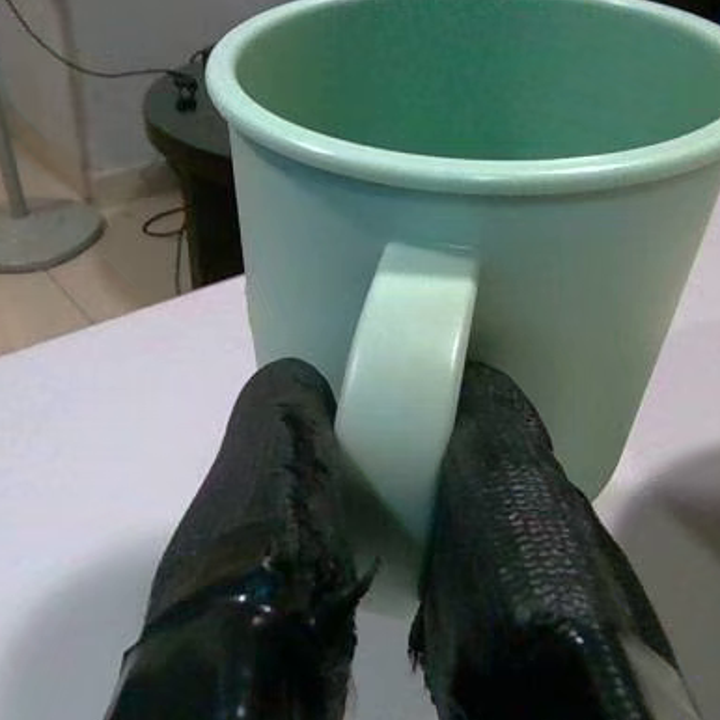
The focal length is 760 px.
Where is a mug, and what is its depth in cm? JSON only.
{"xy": [485, 217], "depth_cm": 8.1}
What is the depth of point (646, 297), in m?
0.099
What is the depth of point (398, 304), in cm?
7.8
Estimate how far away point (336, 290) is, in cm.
9.6
